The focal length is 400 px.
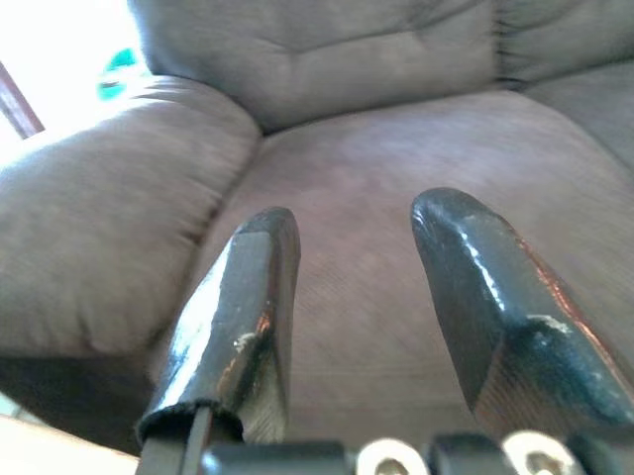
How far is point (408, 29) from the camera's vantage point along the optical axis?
0.69m

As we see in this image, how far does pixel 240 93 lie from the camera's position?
74.1 centimetres

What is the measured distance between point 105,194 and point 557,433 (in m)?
0.43

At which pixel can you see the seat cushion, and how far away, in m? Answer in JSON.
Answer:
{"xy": [376, 219], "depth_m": 0.419}

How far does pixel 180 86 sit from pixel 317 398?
1.950 feet

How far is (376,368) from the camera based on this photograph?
35.6cm

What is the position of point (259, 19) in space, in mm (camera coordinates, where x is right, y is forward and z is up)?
(-99, 700, 372)

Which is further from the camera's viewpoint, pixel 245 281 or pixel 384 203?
pixel 384 203

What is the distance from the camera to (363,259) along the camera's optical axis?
390 millimetres

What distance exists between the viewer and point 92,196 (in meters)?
0.40

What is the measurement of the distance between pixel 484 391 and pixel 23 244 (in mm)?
387

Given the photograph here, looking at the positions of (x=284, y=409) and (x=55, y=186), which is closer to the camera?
(x=284, y=409)

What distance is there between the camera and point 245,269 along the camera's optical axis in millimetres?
65

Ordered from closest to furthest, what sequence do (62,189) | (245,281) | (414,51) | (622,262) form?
1. (245,281)
2. (622,262)
3. (62,189)
4. (414,51)

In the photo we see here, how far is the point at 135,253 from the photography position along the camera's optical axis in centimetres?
38.0

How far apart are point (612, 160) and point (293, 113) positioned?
0.51 meters

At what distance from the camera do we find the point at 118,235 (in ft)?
1.25

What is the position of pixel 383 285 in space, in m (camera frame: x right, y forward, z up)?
(0.064, 0.371, -0.051)
